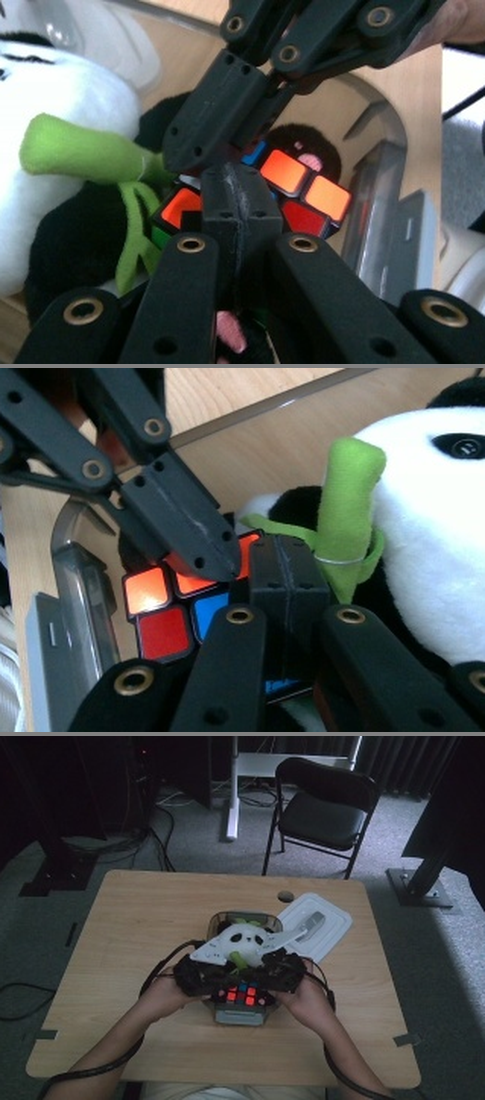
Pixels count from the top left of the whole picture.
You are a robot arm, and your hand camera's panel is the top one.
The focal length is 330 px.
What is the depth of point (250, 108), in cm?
9.9
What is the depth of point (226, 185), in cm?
8.6
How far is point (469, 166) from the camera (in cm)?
103.5
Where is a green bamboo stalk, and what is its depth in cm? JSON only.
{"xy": [81, 155], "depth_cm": 10.2}
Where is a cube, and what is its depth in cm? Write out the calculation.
Pixel: (299, 182)
Opposite edges: (266, 161), (302, 185)
Size in the image = √((302 − 266)² + (185 − 161)²) = 43 px
True size ≈ 1.5 cm
Depth = focal length × true size / size in the image = 330 × 1.5 / 43 = 11.5 cm
